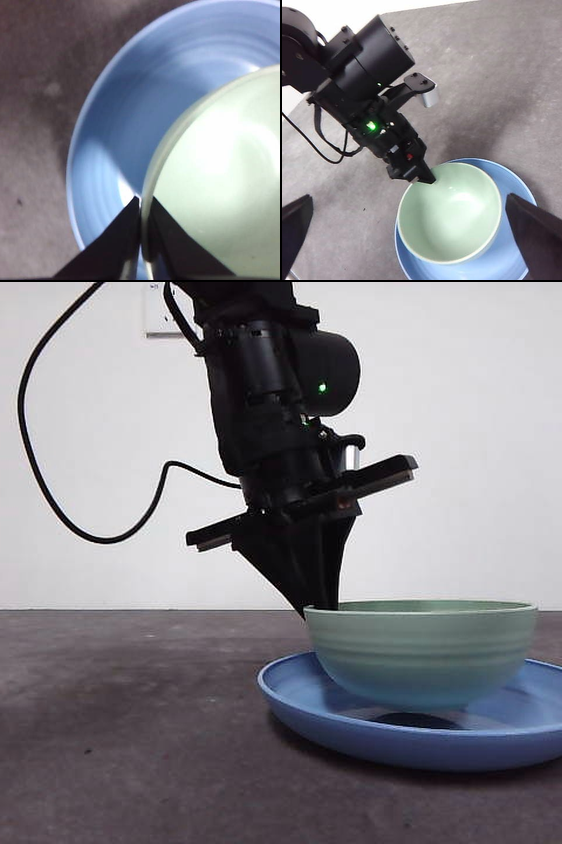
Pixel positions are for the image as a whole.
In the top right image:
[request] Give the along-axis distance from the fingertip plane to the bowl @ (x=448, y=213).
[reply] about 20.3 centimeters
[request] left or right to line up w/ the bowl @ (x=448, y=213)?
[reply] right
